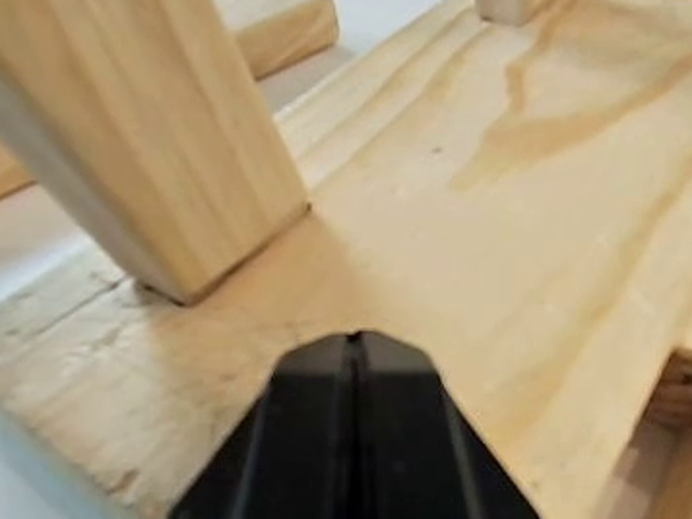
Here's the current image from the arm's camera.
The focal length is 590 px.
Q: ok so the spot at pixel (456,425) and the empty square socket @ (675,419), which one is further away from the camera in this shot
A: empty square socket @ (675,419)
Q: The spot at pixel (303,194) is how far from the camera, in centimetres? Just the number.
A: 13.3
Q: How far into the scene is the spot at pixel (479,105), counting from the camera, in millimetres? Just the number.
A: 164
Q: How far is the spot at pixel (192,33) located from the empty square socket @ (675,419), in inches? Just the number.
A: 4.4
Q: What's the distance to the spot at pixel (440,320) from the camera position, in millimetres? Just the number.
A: 110
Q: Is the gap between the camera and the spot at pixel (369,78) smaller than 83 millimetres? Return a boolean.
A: False
